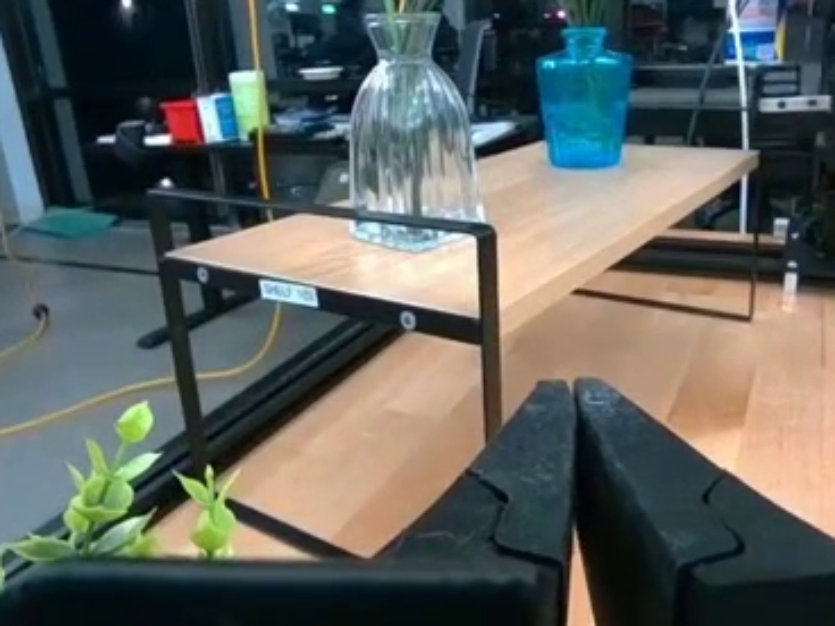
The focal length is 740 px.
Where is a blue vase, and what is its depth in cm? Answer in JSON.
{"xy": [584, 73], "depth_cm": 52.3}
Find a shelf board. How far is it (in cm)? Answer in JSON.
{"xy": [575, 216], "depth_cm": 41.5}
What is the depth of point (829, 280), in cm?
71.0
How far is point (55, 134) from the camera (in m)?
4.378
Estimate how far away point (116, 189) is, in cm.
434.8
